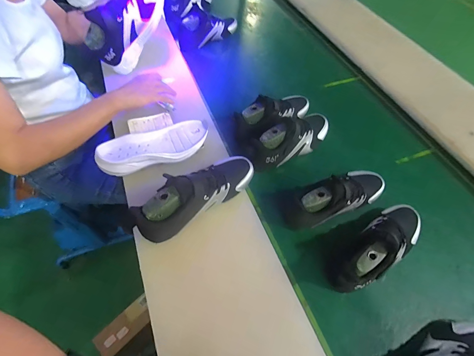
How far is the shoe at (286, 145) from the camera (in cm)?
63.1
